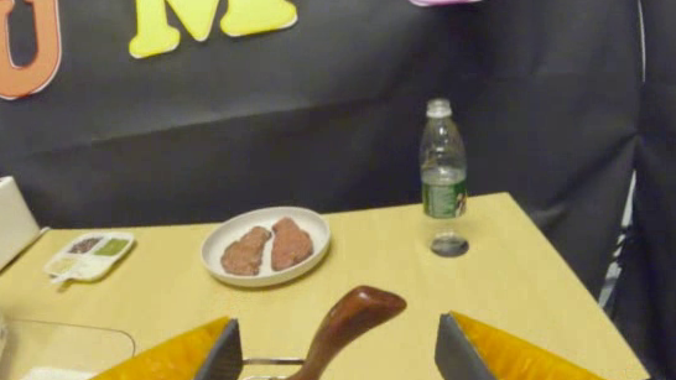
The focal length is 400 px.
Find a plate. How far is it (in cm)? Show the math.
Location: (260, 218)
Edges: (202, 261), (329, 233)
Size in the image = √((329 - 202)² + (261 - 233)²) = 130 px
Real size ≈ 19.7 cm
Distance = focal length × real size / size in the image = 400 × 19.7 / 130 = 60.6 cm
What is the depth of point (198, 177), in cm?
76.4
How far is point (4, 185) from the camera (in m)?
0.62
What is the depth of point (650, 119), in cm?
64.3
